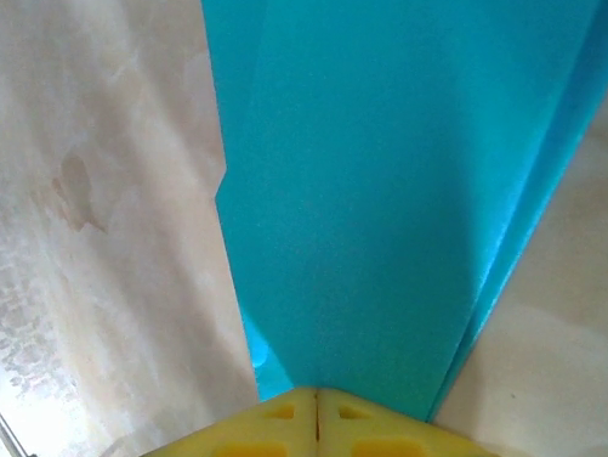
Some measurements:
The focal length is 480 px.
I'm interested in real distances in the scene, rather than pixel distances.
A straight line from the point at (203, 287) to the point at (450, 323) would be 67mm long.
In this photo, of the point at (203, 287) and the point at (356, 82), the more distant one is the point at (203, 287).
The 3D distance between the point at (356, 82) and the point at (222, 24) comes to 31mm.
The segment joining the point at (136, 241) and the point at (479, 271) has a length of 105mm.
The z-distance from the camera to the point at (136, 241) is 139mm.
The camera is separated from the point at (450, 323) by 68mm.
When the point at (198, 170) and the point at (479, 271) are compared by distance to the camera, the closer is the point at (479, 271).
